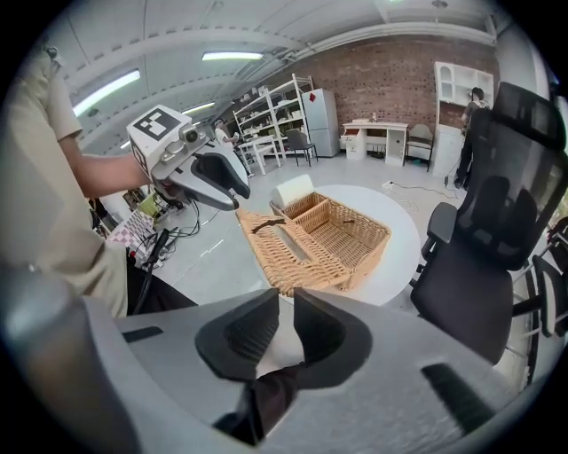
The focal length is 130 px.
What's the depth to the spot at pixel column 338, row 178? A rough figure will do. 82 inches.
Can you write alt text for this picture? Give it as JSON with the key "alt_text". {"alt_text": "Fisheye view of a wicker basket on a round white table, with a hand-held gripper reaching in from the left and a black office chair on the right."}
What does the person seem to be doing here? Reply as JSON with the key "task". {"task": "using hand-held grippers to handle a wicker basket on a round table"}
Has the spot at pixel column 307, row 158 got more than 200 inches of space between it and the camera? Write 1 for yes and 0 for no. 0
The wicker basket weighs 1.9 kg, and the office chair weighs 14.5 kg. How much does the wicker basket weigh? The wicker basket weighs 1.9 kg.
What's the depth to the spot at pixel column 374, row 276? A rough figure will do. 10 inches.
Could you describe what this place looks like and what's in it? This is a wide fisheye view of a bright indoor room with a brick wall, white shelving, a fridge and desks at the back. In the middle, a wicker basket sits on a round white table, with a black office chair to the right. A person on the left holds a gripper device with a black-and-white marker on it, and other people are visible farther back.
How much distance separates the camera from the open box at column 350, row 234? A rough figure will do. 13 inches.
